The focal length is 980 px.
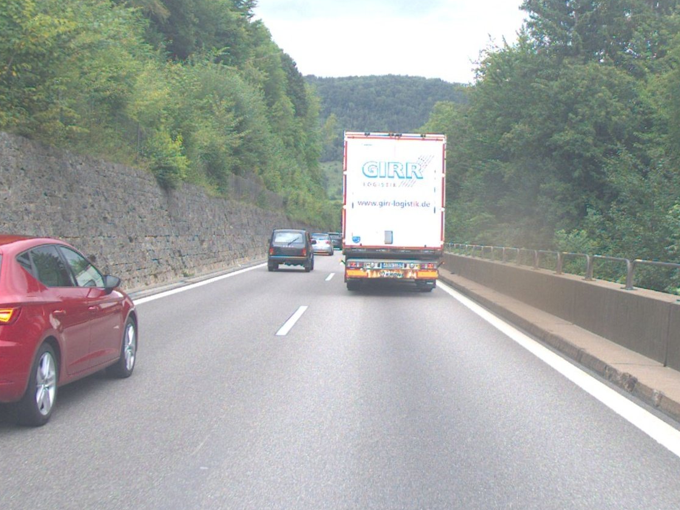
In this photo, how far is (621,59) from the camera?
5166 centimetres

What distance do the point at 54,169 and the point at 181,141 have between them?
1175 cm

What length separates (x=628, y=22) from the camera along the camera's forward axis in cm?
5065

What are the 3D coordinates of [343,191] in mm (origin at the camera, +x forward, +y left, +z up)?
(23374, -79, 1437)

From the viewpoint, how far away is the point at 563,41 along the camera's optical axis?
5286cm

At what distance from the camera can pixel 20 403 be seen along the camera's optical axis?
288 inches

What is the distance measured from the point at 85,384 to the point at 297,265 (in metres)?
29.7

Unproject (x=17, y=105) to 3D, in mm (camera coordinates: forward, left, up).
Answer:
(19517, 6246, 2781)

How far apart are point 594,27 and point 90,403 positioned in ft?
163

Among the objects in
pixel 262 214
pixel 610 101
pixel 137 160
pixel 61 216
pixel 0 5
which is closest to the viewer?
pixel 0 5

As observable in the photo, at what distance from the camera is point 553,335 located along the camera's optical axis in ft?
46.7

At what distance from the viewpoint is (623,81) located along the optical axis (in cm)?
4613

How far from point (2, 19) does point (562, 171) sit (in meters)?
34.7

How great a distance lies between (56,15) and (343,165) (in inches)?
278

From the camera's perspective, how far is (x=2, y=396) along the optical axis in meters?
6.99

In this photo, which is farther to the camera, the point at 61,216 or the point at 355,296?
the point at 355,296

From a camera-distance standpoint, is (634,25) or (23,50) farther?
(634,25)

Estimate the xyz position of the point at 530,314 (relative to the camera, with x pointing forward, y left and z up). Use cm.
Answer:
(1720, -338, -100)

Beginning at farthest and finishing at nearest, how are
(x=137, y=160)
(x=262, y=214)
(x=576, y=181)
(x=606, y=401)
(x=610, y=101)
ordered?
(x=262, y=214)
(x=576, y=181)
(x=610, y=101)
(x=137, y=160)
(x=606, y=401)

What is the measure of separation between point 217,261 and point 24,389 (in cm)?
3227

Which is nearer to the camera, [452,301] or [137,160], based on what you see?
[452,301]

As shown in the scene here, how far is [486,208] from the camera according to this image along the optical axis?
251 ft

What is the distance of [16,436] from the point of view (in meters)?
6.58
